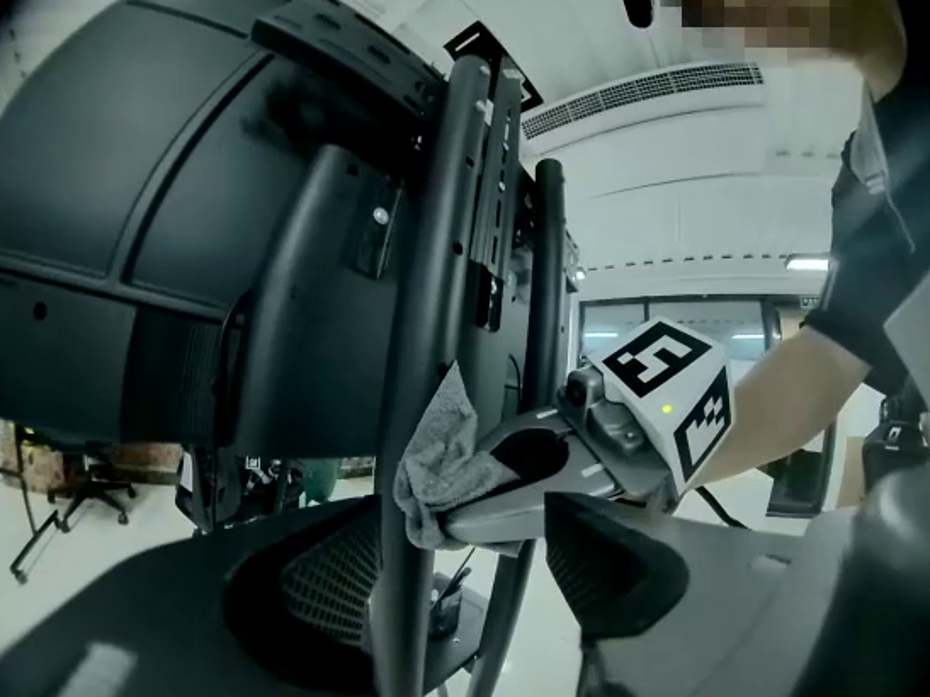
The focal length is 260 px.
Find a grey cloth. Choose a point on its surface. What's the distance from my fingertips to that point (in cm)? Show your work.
Where the fingertips would meet: pixel (482, 492), depth: about 11.0 cm
Grey cloth: pixel (441, 475), depth: about 14.1 cm
Forward = object depth - fingertip depth = 14.1 - 11.0 = 3.1 cm
Right of the fingertips: about -2.1 cm
Down from the fingertips: about 0.5 cm
Straight-line distance = sqrt(forward^2 + right^2 + down^2) = sqrt(3.1^2 + (-2.1)^2 + 0.5^2) = 3.8 cm
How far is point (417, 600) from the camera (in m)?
0.154
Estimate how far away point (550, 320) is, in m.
0.331
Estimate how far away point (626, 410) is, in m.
0.140
